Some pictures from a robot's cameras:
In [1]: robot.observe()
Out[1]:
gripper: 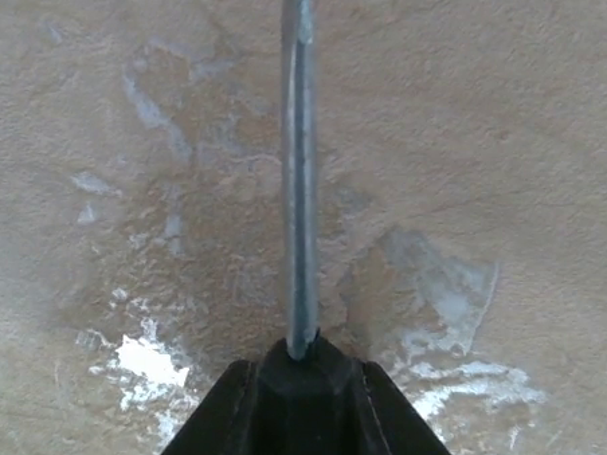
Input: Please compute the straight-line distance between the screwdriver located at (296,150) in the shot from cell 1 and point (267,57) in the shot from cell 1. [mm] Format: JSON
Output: {"answer_mm": 16}
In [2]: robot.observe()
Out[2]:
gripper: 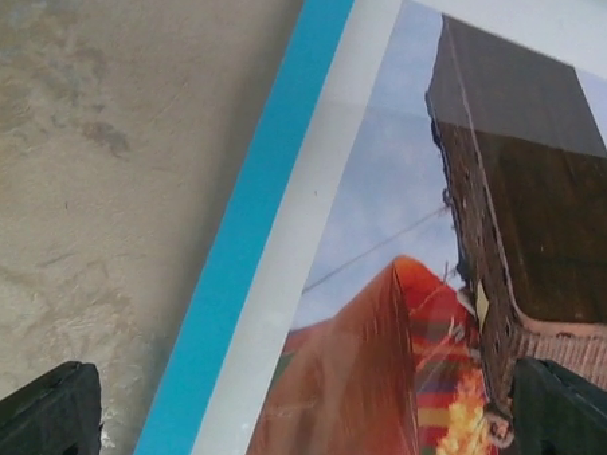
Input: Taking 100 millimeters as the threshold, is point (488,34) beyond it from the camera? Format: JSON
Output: {"answer": true}
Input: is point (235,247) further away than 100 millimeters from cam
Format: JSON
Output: {"answer": true}
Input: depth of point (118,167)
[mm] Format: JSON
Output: {"answer_mm": 208}
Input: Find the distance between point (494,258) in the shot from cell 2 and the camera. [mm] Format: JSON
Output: {"answer_mm": 237}
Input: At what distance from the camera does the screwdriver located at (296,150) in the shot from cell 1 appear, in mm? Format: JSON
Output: {"answer_mm": 86}
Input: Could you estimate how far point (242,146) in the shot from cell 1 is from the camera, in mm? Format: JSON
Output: {"answer_mm": 87}
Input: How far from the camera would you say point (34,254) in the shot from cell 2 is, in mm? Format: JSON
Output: {"answer_mm": 196}
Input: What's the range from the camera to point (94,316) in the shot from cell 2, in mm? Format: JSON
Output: {"answer_mm": 203}
